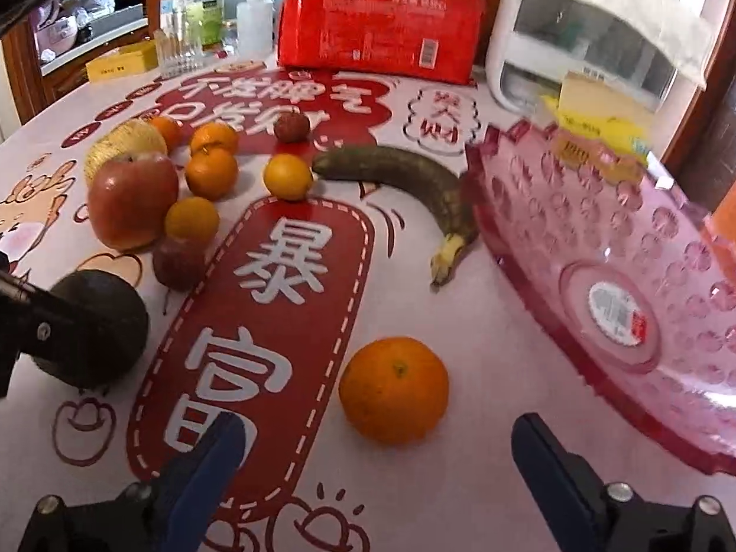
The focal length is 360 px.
<question>Would pulling the red apple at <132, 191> to the left bring it closer to the centre of the photo?</question>
<answer>no</answer>
<question>Reading across the image the way English is read, which one comes earlier, the orange at <395, 384> or the red apple?</question>
<answer>the red apple</answer>
<question>Which of the brown banana or the orange at <395, 384> would a ball rolled straight from the camera at constant speed take longer to hit, if aimed at each in turn?</question>
<answer>the brown banana</answer>
<question>In the OpenGL convention, where the camera looks down the negative z axis, which object has the more negative z value, the brown banana or the orange at <395, 384>?</question>
<answer>the brown banana</answer>
